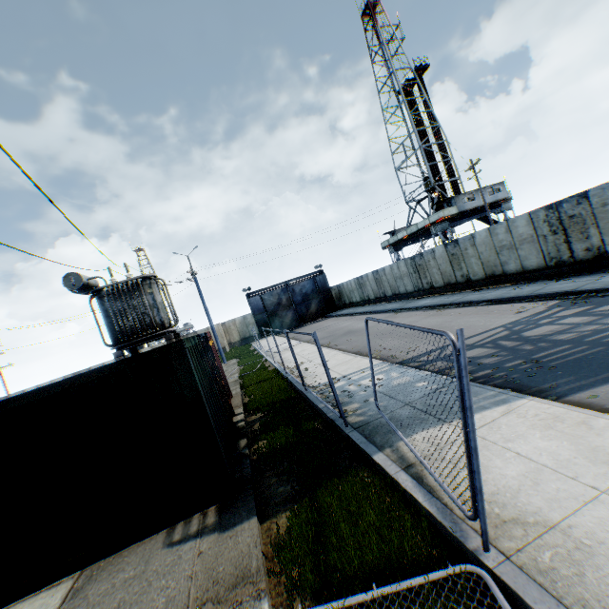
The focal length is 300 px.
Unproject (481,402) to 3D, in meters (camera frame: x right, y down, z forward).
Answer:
(3.36, 1.87, 5.79)

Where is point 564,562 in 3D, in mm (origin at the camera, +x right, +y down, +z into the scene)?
(2304, 2287, 2695)

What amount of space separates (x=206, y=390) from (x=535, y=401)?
20.2ft

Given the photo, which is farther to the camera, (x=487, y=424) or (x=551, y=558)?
(x=487, y=424)

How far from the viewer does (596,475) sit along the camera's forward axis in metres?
3.44

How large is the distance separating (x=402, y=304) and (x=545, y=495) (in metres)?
21.6

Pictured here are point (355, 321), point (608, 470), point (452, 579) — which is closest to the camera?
point (452, 579)

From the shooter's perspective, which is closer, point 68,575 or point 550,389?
point 68,575

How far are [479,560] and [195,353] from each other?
5718mm

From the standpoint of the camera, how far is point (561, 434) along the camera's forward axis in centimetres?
425

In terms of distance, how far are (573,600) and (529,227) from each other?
16.7m

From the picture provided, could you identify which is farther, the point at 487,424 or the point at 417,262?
the point at 417,262

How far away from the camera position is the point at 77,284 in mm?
13391

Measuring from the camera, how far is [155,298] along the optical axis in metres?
14.4

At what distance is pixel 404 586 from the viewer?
292cm

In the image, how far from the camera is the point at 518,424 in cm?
478

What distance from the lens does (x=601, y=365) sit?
601 centimetres

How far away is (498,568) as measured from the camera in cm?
283

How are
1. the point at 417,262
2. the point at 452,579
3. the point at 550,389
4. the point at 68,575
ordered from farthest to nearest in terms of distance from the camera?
the point at 417,262, the point at 550,389, the point at 68,575, the point at 452,579

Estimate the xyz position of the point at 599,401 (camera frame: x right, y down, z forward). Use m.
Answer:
(4.84, 1.58, 4.99)

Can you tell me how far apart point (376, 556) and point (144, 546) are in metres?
3.95

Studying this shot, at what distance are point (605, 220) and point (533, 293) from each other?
149 inches

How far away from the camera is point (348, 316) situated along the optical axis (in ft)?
104
